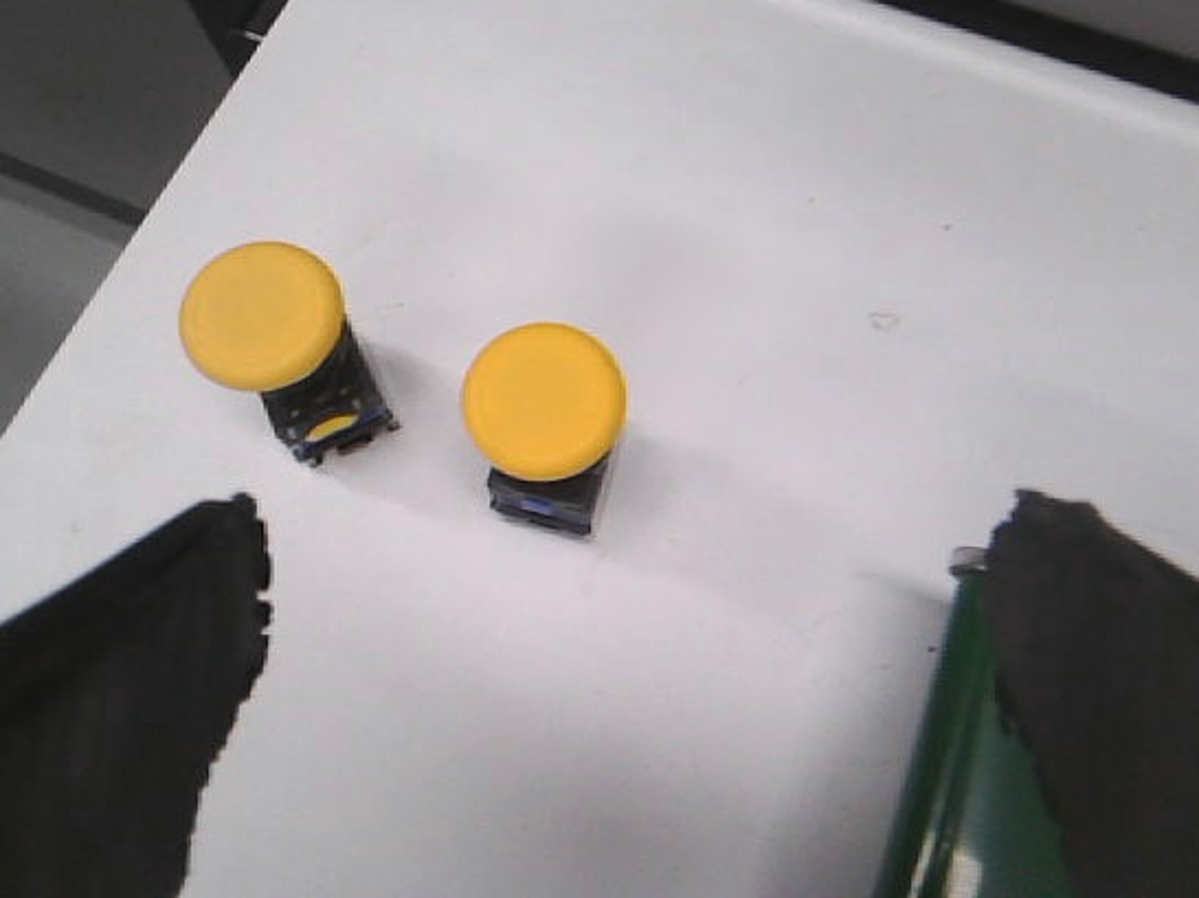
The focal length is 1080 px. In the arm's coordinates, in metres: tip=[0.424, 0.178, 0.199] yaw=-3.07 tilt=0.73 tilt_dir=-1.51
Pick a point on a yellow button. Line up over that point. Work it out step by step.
Yellow button: pixel (541, 394)
Spot straight below the gripper: (596, 701)
Offset right in the picture ≈ -0.017 m
Offset up in the picture ≈ 0.062 m
Picture right, in the arm's axes = (cos(yaw), sin(yaw)) = (cos(-3.07), sin(-3.07)) = (-0.997, -0.072)
Picture up, in the arm's axes = (-sin(yaw), cos(yaw)) = (0.072, -0.997)
Move = offset right × picture right + offset up × picture up = -0.017 × (-0.997, -0.072) + 0.062 × (0.072, -0.997) = (0.021, -0.061) m
Goal = tip + move = (0.424, 0.178) + (0.021, -0.061) = (0.445, 0.117) m
Length of the move = √(0.021² + (-0.061)²) = 0.065 m
Lined up before moving (within 0.02 m)? 0.065 ≥ 0.02, so no
